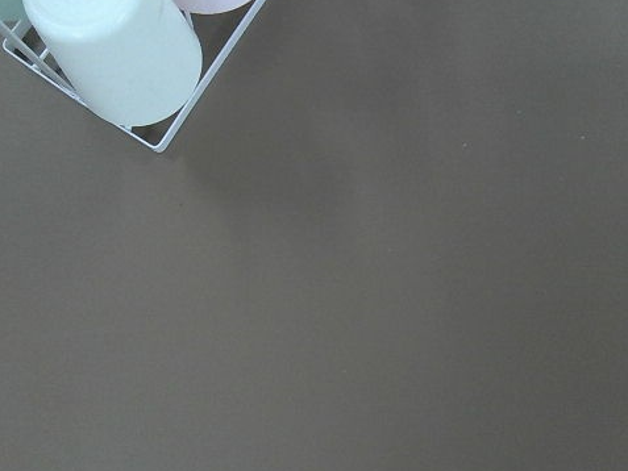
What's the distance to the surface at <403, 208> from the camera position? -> 43 cm
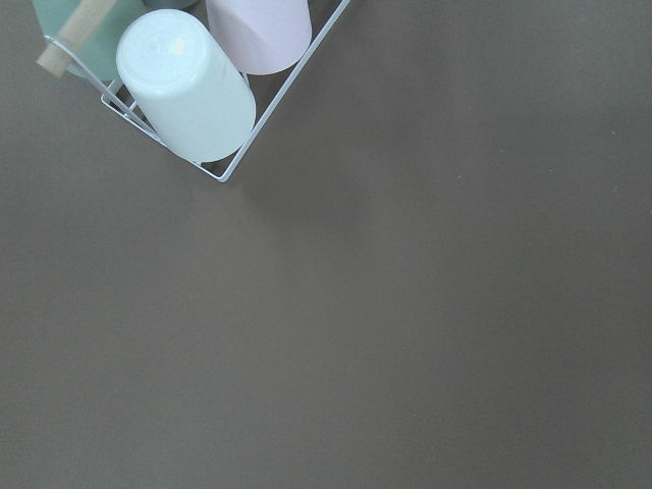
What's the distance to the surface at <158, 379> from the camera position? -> 42 cm
